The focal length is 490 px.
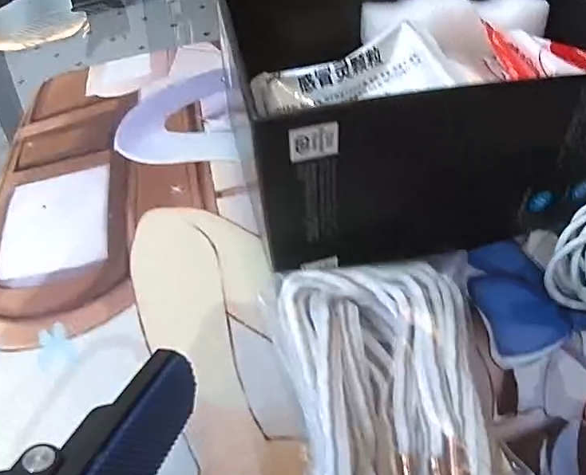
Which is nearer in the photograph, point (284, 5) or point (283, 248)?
point (283, 248)

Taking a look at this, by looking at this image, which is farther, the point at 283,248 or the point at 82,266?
the point at 82,266

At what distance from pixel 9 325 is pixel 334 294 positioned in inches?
5.09

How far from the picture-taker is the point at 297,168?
0.13 metres

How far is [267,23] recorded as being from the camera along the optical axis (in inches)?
8.18

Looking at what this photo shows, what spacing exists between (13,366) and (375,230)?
0.14m

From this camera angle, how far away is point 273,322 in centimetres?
16.4

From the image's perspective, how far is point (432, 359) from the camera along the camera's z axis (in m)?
0.13

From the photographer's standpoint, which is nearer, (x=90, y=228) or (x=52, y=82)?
(x=90, y=228)

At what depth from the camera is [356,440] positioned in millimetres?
112

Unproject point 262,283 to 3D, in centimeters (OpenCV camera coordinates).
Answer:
(-1.1, 1.6, 17.6)

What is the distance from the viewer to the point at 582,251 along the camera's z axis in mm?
141

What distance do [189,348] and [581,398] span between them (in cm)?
13.0

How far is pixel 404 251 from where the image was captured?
0.17 metres

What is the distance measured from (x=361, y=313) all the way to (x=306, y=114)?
0.06 m

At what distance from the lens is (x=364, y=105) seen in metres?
0.12

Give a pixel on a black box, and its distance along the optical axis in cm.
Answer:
(469, 159), 14.0 cm

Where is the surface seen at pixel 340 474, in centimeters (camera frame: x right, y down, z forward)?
(0.9, 5.6, 10.6)
